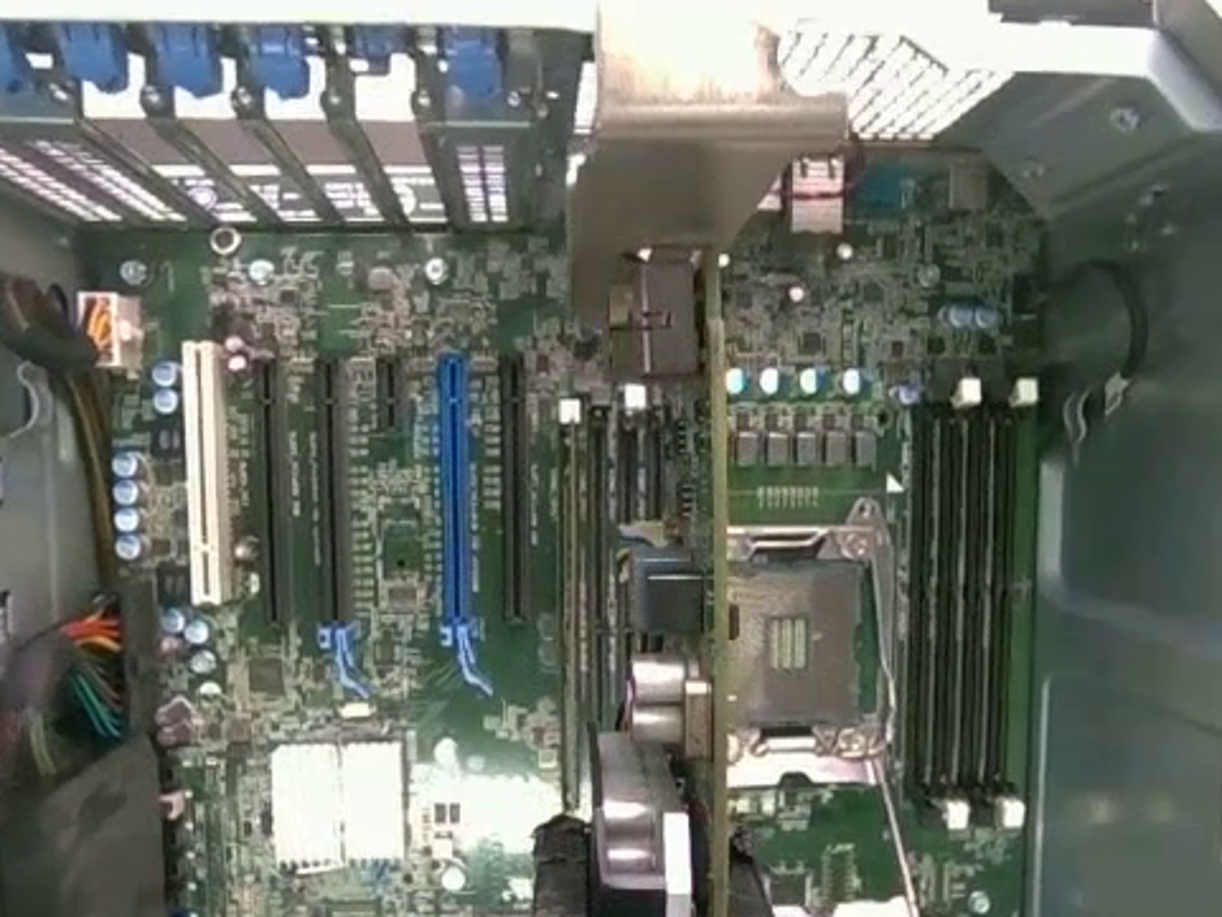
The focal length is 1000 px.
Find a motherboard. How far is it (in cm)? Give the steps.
Pixel: (382, 455)
Edges: (159, 615), (1030, 547)
Span in pixels = sqrt((1030 - 159)^2 + (615 - 547)^2) = 874 px
True span: about 30.4 cm
Depth = focal length * true span / span in pixels = 1000 * 30.4 / 874 = 34.8 cm
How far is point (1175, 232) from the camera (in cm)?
27.4
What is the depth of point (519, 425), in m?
0.335
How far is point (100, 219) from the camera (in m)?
0.312
